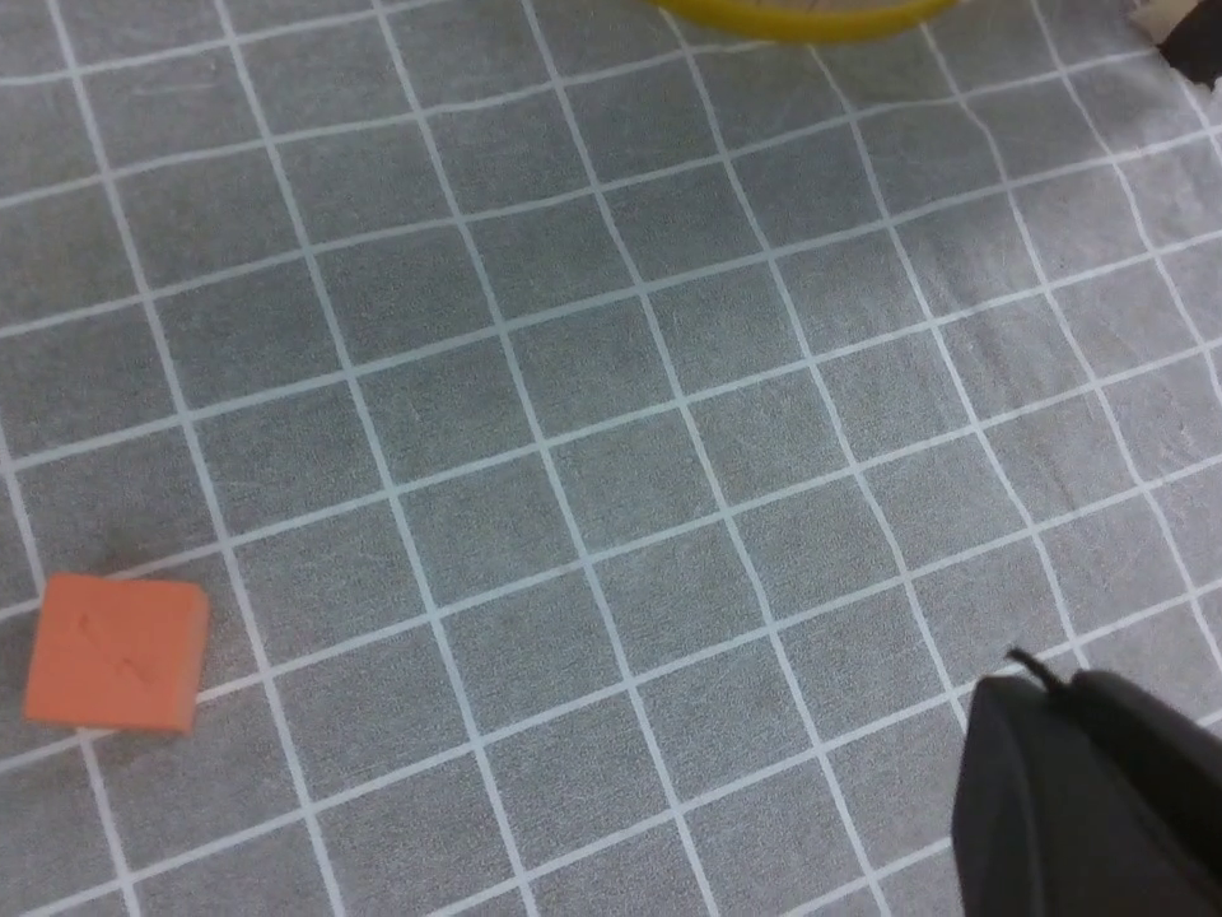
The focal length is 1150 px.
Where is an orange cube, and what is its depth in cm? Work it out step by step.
Position in the image: (121, 638)
Edges: (111, 728), (122, 580)
Size in pixels = sqrt((122 - 111)**2 + (728 - 580)**2) = 148 px
True size ~ 3.5 cm
Depth = focal length * true size / size in pixels = 1150 * 3.5 / 148 = 27.2 cm
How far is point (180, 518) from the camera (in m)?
0.327
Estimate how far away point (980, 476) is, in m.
0.391
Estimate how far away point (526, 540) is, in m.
0.348
